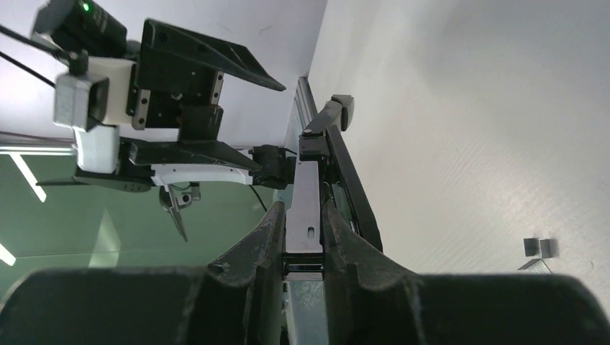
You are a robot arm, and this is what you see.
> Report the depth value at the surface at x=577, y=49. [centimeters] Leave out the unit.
19.5
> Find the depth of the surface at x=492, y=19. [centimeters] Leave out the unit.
25.7
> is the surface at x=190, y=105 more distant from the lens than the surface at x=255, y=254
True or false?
True
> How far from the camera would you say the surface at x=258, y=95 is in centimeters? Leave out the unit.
88.9
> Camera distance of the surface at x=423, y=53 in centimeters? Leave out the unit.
34.6
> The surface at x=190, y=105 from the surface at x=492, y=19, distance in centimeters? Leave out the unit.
29.2
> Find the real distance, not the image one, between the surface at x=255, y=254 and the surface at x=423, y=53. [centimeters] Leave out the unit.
33.7
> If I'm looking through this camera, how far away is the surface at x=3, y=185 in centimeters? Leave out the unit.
115.5
